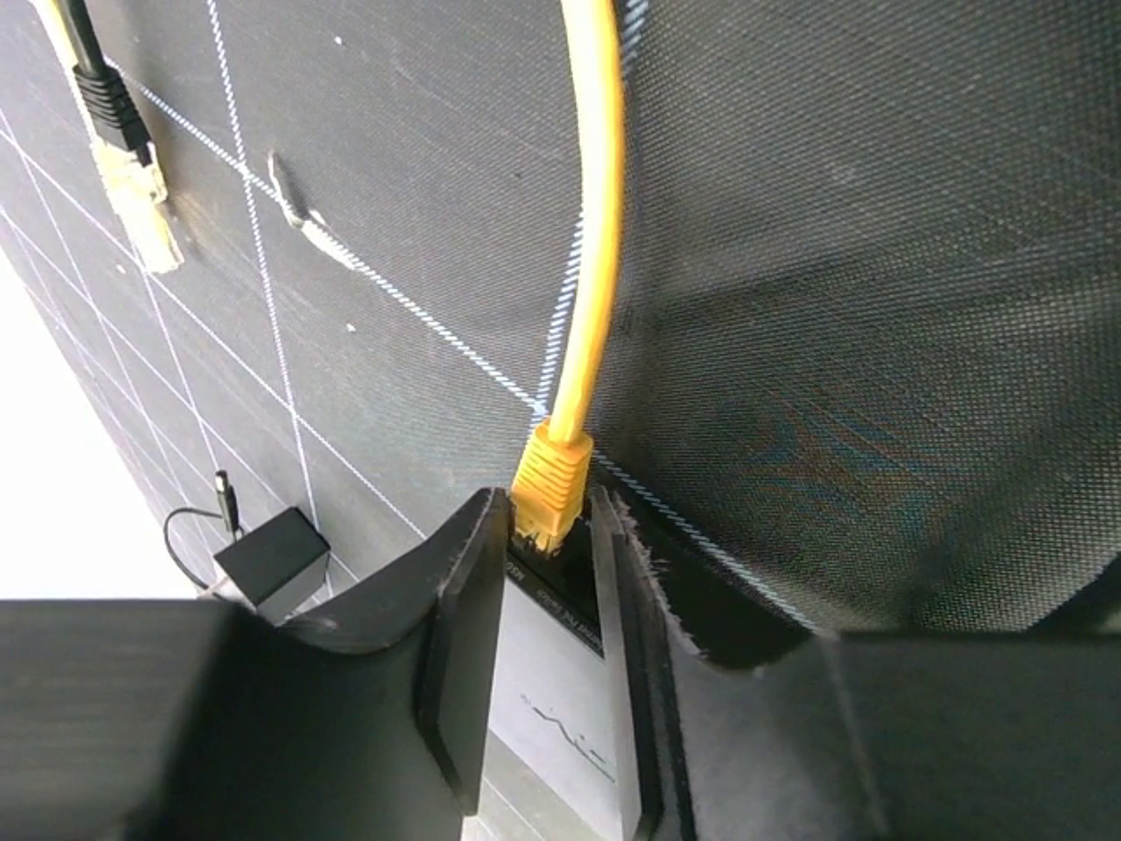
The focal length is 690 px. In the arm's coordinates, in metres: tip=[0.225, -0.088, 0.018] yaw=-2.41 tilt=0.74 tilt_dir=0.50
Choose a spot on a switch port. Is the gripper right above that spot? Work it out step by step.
Switch port: at (538, 561)
Where the gripper would land: (550, 502)
Offset right in the image ~ 0.004 m
Offset up in the image ~ -0.009 m
Image right, in the arm's axes = (cos(yaw), sin(yaw)) = (cos(-2.41), sin(-2.41)) = (-0.744, -0.668)
Image up, in the arm's axes = (-sin(yaw), cos(yaw)) = (0.668, -0.744)
Move = offset right * image right + offset up * image up = 0.004 * (-0.744, -0.668) + (-0.009) * (0.668, -0.744) = (-0.009, 0.004) m
Goal = tip + move = (0.225, -0.088) + (-0.009, 0.004) = (0.216, -0.084) m
Length of the move = sqrt((-0.009)**2 + 0.004**2) = 0.010 m
Lined up (within 0.02 m)? 0.010 < 0.02, so yes
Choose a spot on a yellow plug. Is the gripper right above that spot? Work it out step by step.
Yellow plug: at (554, 473)
Where the gripper would land: (550, 502)
Offset right in the image ~ 0.007 m
Offset up in the image ~ 0.018 m
Image right, in the arm's axes = (cos(yaw), sin(yaw)) = (cos(-2.41), sin(-2.41)) = (-0.744, -0.668)
Image up, in the arm's axes = (-sin(yaw), cos(yaw)) = (0.668, -0.744)
Move = offset right * image right + offset up * image up = 0.007 * (-0.744, -0.668) + 0.018 * (0.668, -0.744) = (0.007, -0.018) m
Goal = tip + move = (0.225, -0.088) + (0.007, -0.018) = (0.232, -0.106) m
Length of the move = sqrt(0.007**2 + (-0.018)**2) = 0.019 m
Lined up (within 0.02 m)? 0.019 < 0.02, so yes
